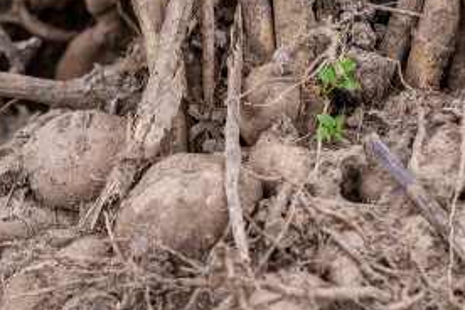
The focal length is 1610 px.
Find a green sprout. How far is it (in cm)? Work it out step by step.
Pixel: (329, 91)
Edge pixels: (327, 142), (341, 56)
Apparent size = √((341 − 327)² + (142 − 56)²) = 87 px
Real size ≈ 3.8 cm
Depth = focal length × real size ÷ apparent size = 1610 × 3.8 ÷ 87 = 70.3 cm
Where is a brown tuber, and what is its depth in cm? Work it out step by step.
Pixel: (181, 206)
Edge pixels: (115, 235), (251, 176)
Apparent size = √((251 − 115)² + (235 − 176)²) = 148 px
Real size ≈ 6.1 cm
Depth = focal length × real size ÷ apparent size = 1610 × 6.1 ÷ 148 = 66.4 cm
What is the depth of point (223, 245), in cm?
64.6
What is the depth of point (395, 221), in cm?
66.1
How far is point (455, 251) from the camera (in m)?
0.645
